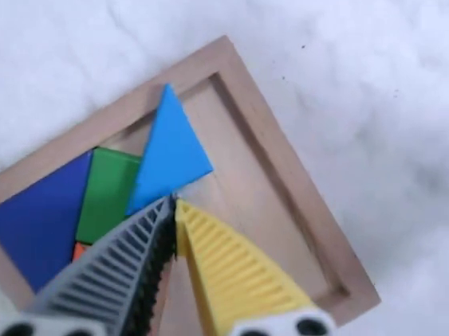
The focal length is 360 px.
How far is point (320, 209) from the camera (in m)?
0.143
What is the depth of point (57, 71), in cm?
13.8
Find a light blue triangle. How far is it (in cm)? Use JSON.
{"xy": [172, 149], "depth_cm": 12.9}
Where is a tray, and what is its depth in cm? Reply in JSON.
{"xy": [275, 169], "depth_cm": 14.2}
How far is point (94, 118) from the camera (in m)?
0.130
